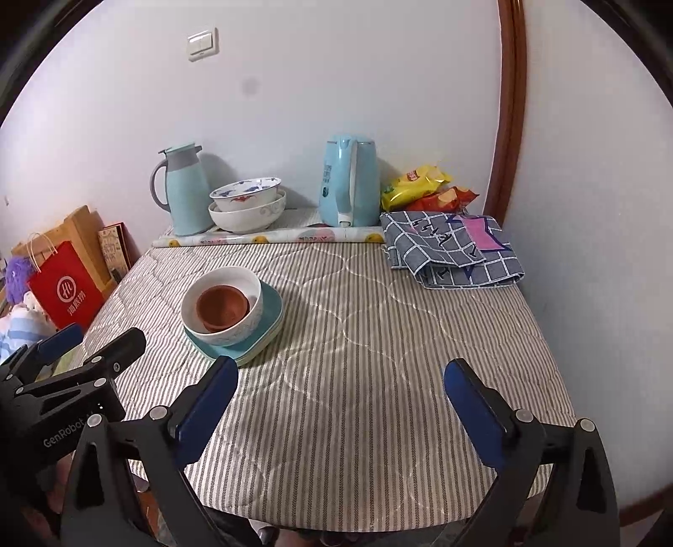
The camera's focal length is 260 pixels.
The distance between the lens and pixel 348,138 is 0.467 m.
The distance between the lens and pixel 388,486 is 0.213 m.
The distance between the lens and pixel 384,464 is 0.232 m.
The distance between the lens and pixel 148,362 is 0.318 m.
The distance between the lens and pixel 490,134 is 0.547 m.
